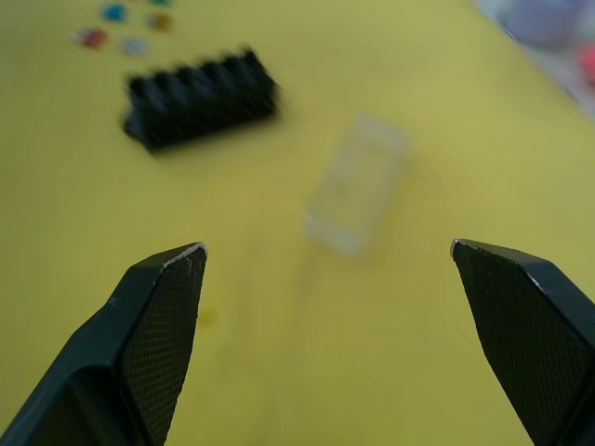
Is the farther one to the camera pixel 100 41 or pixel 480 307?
pixel 100 41

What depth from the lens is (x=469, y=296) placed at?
0.097m

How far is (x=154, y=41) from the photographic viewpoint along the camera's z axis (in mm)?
281

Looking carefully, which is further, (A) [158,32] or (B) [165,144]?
(A) [158,32]

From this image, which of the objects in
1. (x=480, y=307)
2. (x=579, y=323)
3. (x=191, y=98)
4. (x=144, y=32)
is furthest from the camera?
(x=144, y=32)

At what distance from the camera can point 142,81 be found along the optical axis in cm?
22.7

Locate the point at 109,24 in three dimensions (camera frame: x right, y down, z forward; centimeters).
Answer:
(-15.3, -15.9, 28.6)

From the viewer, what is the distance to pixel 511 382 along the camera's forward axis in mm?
76

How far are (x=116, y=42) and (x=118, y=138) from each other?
100 millimetres

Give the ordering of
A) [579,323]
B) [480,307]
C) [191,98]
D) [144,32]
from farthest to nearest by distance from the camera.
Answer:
[144,32]
[191,98]
[480,307]
[579,323]

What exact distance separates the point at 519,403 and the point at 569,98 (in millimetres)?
325

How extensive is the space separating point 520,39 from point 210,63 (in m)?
0.291

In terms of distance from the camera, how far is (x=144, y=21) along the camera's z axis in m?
0.292

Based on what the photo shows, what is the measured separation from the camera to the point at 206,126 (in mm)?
238

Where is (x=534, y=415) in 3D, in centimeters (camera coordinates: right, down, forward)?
(4.5, 3.7, 6.9)

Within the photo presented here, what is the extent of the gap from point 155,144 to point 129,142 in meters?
0.018

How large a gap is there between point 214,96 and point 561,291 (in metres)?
0.215

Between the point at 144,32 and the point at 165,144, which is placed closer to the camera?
the point at 165,144

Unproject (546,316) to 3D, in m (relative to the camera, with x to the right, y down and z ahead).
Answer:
(0.044, 0.017, 0.064)

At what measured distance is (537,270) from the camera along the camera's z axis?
0.234ft

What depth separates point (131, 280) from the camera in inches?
2.75

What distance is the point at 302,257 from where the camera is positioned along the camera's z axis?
19.5 cm

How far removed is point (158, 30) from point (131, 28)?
2.1 cm
